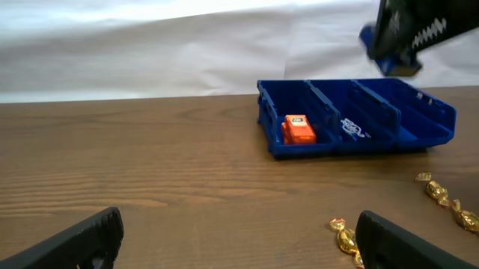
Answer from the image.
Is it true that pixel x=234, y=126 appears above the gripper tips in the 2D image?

Yes.

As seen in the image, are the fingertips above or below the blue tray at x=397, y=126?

In the image, the fingertips are below the blue tray at x=397, y=126.

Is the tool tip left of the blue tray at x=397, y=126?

yes

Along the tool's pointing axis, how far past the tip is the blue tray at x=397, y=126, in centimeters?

It's 29.2 centimeters.

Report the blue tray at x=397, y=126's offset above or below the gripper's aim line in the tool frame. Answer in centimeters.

Move the gripper 8.4 centimeters down.

